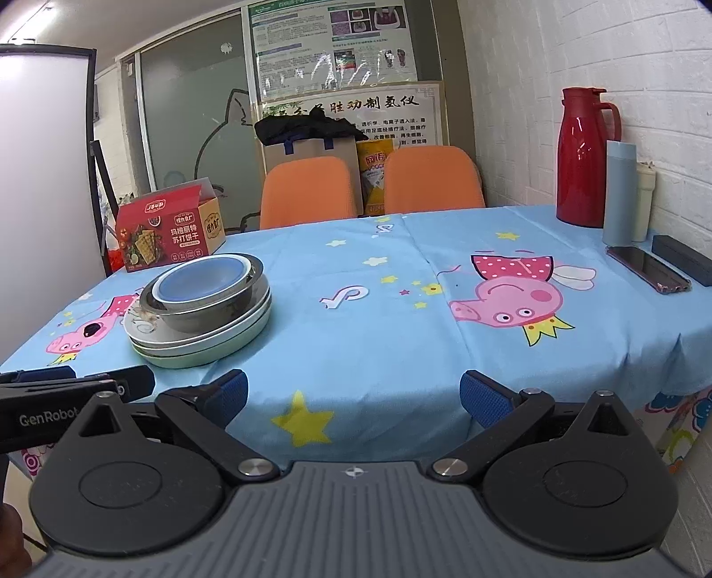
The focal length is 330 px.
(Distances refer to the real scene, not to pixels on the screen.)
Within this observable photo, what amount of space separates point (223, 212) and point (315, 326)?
5.270ft

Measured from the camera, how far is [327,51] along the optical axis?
131.3 cm

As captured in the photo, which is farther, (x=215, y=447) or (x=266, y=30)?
(x=266, y=30)

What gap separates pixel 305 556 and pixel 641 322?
1.233ft

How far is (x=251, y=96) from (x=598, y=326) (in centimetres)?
171.8

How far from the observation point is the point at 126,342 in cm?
34.4

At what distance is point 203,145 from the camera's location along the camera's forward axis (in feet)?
5.12

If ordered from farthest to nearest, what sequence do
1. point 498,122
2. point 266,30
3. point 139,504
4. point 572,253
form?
point 266,30, point 498,122, point 572,253, point 139,504

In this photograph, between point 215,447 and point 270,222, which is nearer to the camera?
point 215,447

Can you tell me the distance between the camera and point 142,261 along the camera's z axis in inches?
24.61

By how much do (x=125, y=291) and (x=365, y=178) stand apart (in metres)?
1.18

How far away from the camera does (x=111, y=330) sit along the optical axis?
377 millimetres

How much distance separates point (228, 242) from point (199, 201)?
0.14 metres

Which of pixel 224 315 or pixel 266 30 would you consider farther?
pixel 266 30

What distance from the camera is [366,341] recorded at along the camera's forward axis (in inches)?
12.08

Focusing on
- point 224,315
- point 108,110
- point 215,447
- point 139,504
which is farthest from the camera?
point 108,110

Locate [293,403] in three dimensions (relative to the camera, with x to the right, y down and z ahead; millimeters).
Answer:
(-48, 88, 243)

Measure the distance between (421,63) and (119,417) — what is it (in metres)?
1.72

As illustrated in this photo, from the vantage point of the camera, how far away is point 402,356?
0.28m

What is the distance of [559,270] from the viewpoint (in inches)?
15.40

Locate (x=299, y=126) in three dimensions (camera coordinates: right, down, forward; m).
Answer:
(-0.248, -0.723, 1.327)

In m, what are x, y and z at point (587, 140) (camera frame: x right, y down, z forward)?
(0.458, -0.297, 0.492)

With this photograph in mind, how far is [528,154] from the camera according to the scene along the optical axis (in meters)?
0.94
